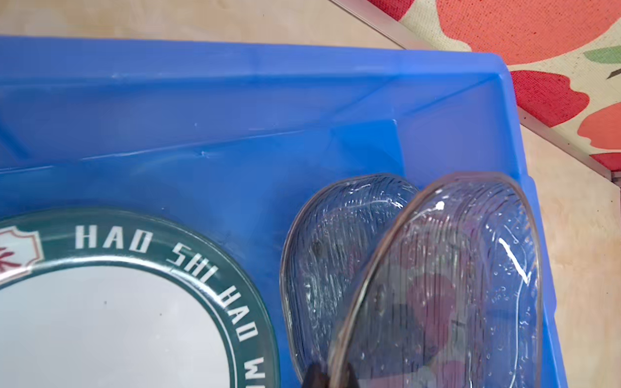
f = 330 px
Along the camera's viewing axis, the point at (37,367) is 5.8 in out.
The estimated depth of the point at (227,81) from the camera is 4.5 in.
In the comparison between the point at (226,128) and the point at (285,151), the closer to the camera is the point at (226,128).
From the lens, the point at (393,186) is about 9.3 in away.
